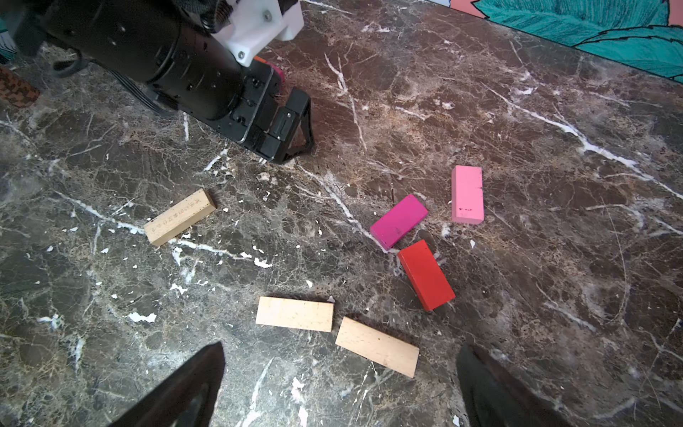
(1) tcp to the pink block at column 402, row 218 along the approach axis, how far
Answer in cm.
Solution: 17.2 cm
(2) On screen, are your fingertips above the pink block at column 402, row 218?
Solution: no
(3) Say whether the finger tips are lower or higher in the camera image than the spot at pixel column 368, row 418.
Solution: higher
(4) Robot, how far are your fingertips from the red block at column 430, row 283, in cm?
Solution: 17.0 cm
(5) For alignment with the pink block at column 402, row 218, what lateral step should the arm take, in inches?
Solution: 2.7 in to the right
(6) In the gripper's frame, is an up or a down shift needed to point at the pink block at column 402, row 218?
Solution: down
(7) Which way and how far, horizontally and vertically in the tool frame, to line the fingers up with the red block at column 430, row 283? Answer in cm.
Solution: 9.0 cm to the right, then 7.2 cm down
